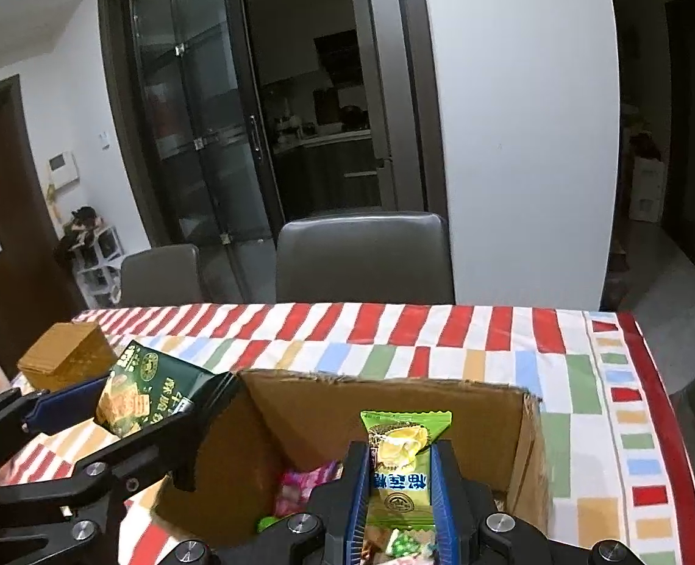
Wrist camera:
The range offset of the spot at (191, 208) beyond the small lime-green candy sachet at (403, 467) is 1.7 m.
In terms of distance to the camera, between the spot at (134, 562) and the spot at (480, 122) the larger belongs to the spot at (480, 122).
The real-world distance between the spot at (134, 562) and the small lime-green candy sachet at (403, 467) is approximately 0.4 m.
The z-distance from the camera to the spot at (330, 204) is 3.6 m.
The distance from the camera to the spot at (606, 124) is 0.9 m.
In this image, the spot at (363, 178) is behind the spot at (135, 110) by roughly 1.7 m.
